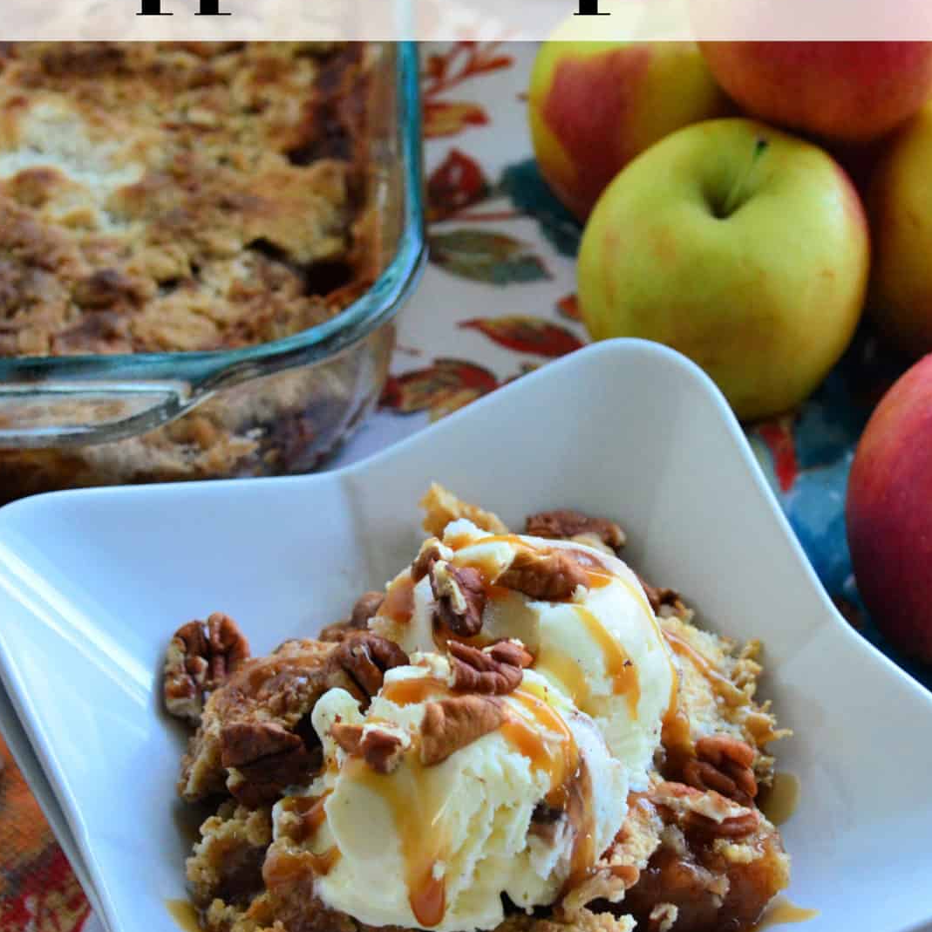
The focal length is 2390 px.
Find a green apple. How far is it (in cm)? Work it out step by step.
Pixel: (730, 260)
Endpoints: (609, 187), (853, 332)
Span in the image = √((853 − 609)² + (332 − 187)²) = 284 px
Real span ≈ 7.5 cm
Distance from the camera = focal length × real span ÷ span in the image = 2390 × 7.5 ÷ 284 = 63.1 cm
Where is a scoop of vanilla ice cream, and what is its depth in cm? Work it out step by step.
Pixel: (463, 806)
Endpoints: (314, 834), (624, 774)
Span in the image = √((624 − 314)² + (834 − 774)²) = 316 px
Real span ≈ 5.8 cm
Distance from the camera = focal length × real span ÷ span in the image = 2390 × 5.8 ÷ 316 = 43.9 cm
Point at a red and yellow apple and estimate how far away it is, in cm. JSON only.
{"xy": [836, 66], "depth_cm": 62.5}
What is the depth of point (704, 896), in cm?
46.4
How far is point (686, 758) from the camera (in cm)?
48.7
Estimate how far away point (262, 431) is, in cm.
60.2
